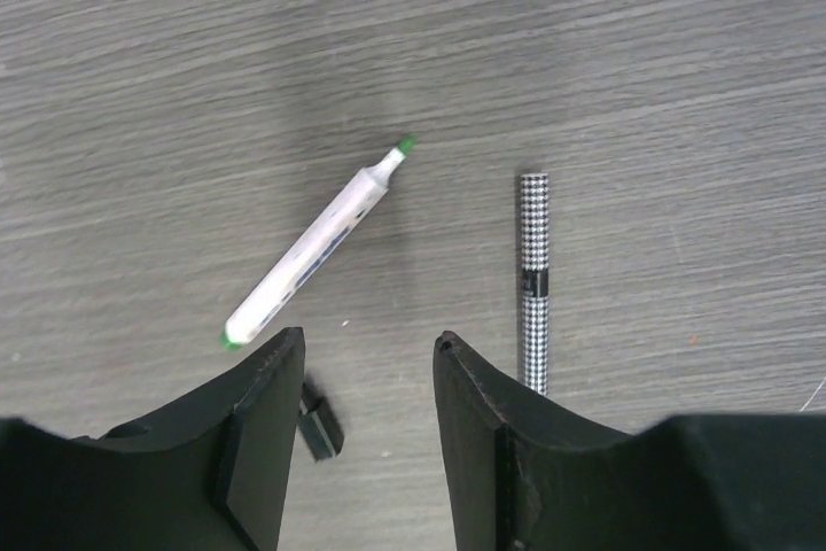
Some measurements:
How far in front of the end effector tip, along its axis, is the white marker pen located at (365, 189)?
(A) 6.1 centimetres
(B) 10.4 centimetres
Answer: (A)
The slim black-and-white houndstooth pen located at (534, 183) within 10 centimetres of the fingers' ends?
(A) Yes
(B) No
Answer: (A)
